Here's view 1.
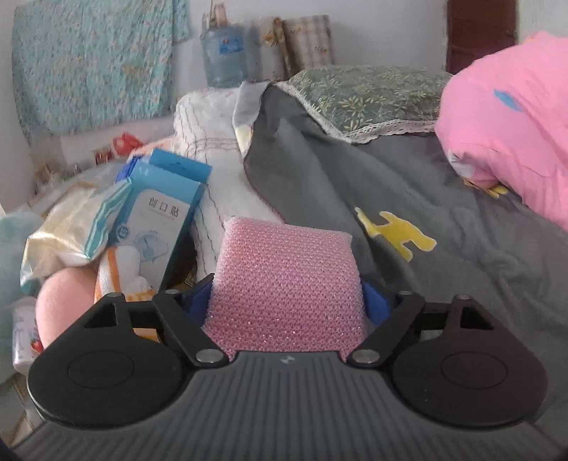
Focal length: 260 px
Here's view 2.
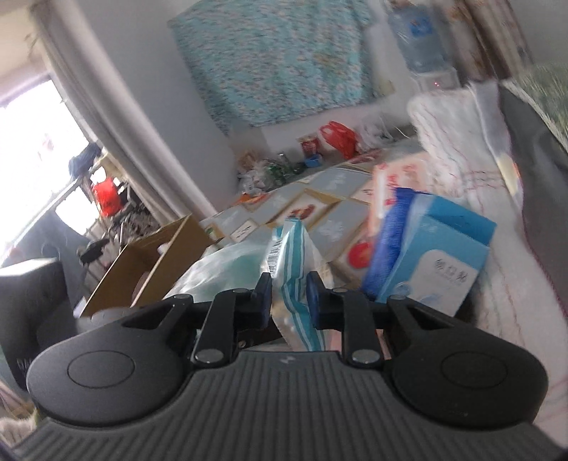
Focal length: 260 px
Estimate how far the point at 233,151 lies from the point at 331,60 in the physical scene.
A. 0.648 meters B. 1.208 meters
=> B
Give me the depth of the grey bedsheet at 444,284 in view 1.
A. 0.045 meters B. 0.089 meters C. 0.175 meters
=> C
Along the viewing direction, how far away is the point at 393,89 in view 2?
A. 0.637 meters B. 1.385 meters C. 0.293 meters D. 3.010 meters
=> B
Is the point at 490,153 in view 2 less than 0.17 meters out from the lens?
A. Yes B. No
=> B
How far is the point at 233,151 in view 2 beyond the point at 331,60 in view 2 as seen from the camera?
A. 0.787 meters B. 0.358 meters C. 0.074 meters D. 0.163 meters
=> A
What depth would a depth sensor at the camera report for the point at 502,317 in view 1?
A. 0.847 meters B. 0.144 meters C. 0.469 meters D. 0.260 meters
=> B
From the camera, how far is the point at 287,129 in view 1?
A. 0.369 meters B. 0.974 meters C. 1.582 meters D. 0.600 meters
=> A
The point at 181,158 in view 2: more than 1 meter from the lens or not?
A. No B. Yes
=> B
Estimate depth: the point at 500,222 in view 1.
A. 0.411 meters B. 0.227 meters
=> B
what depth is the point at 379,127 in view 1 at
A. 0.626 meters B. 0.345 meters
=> B
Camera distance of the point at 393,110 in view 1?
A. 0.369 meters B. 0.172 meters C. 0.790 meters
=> A
